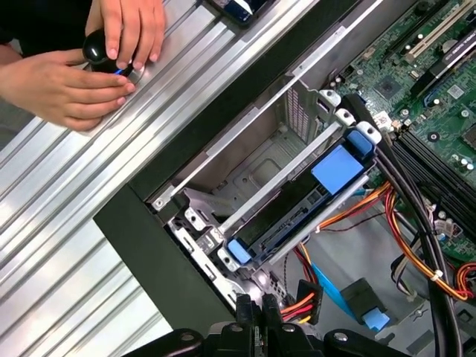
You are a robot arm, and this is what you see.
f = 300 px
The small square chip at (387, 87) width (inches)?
About 0.9 in.
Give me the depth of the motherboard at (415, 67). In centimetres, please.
About 31.8 cm.
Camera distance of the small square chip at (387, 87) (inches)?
About 12.7 in.
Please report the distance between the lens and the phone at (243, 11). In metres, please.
About 0.371 m.
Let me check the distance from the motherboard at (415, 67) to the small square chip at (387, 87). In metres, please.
About 0.036 m.
